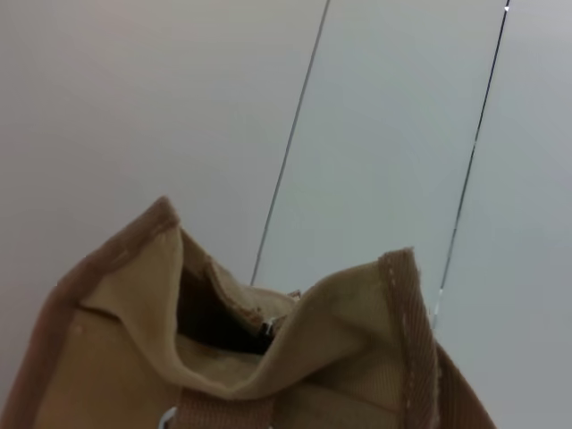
### Report the depth value at the grey panelled wall @ (402, 133).
A) 1.571 meters
B) 0.335 meters
C) 0.726 meters
C)

### What's the distance to the spot at pixel (288, 267) from the camera position?
A) 0.599 meters
B) 1.269 meters
A)

### Using depth, how far is the spot at pixel (537, 314) from the grey panelled wall @ (402, 133)?
A) 0.522 meters
B) 0.312 meters
B)

### How far away from the viewer does the spot at pixel (537, 314) sit?
A) 0.757 meters
B) 3.375 meters
C) 7.126 meters
D) 1.598 meters
A)

### In this image, is the spot at pixel (422, 179) over 2 meters away from the camera?
A) Yes
B) No
B)

### Which is nearer in depth, the spot at pixel (262, 172) or the spot at pixel (336, 250)?
A) the spot at pixel (262, 172)
B) the spot at pixel (336, 250)
A)

### How much distance lies between the spot at pixel (506, 379) and the spot at pixel (262, 172), point to point?
A) 0.473 meters
B) 0.819 meters
A)

### What's the camera's distance to the spot at pixel (506, 379)?
A) 0.757 meters
B) 0.374 meters
C) 0.184 meters
A)

